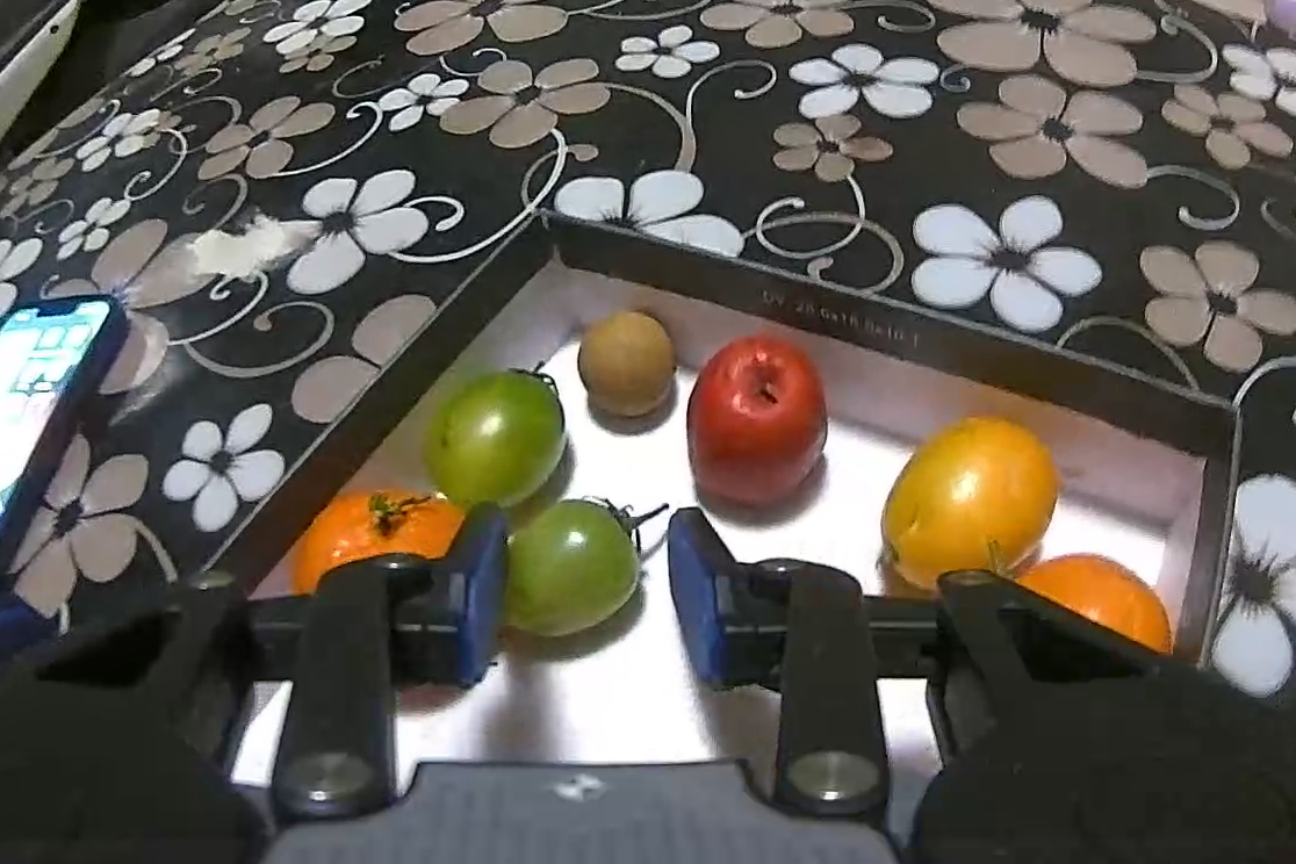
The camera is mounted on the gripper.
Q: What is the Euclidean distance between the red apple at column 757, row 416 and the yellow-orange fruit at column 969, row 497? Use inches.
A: 1.8 in
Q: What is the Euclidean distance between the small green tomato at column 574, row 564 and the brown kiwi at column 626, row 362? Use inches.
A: 2.5 in
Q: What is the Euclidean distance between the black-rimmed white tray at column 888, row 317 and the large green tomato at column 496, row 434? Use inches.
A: 3.5 in
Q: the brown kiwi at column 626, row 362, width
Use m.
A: 0.024 m
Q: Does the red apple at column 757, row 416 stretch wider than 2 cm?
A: Yes
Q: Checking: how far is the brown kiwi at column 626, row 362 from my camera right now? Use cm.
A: 20.9 cm
